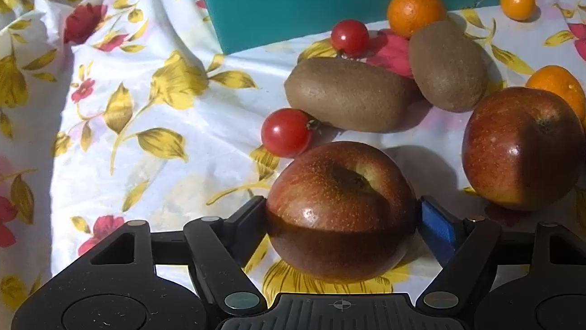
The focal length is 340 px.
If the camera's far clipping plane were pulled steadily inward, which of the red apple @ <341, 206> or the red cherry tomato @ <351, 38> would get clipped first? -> the red cherry tomato
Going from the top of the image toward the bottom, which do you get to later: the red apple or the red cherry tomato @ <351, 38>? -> the red apple
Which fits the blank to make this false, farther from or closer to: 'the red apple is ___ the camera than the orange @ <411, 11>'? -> farther from
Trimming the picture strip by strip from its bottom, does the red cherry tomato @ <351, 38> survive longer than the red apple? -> yes
